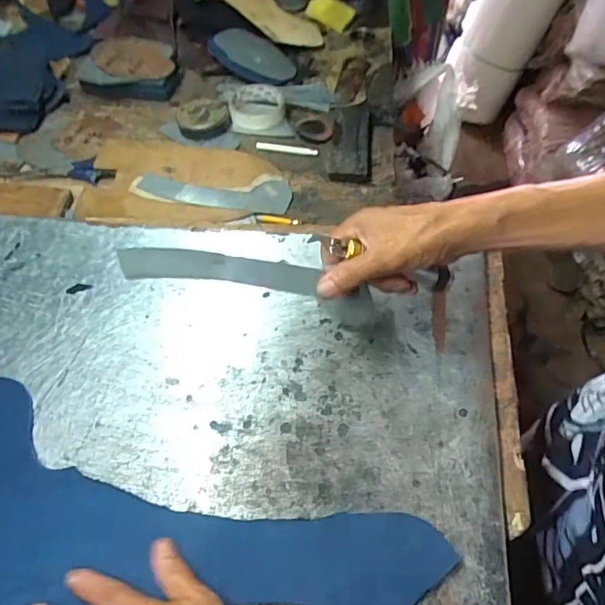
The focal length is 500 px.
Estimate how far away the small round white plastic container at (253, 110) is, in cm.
76.0
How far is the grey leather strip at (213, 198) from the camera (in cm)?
66.2
